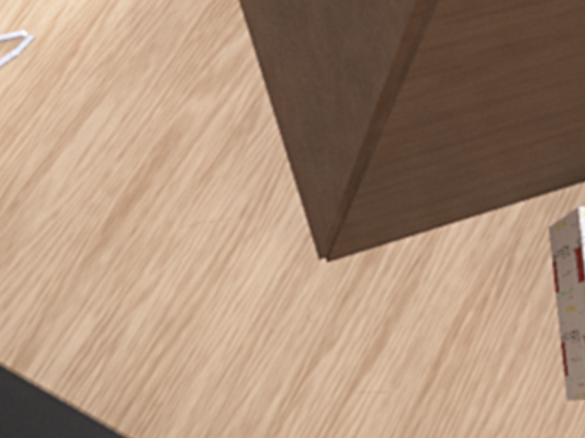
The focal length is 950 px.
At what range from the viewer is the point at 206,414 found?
2.074 feet

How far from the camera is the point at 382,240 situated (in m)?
0.633

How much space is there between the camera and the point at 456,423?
0.635 m

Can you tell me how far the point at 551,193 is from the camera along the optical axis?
0.669 m
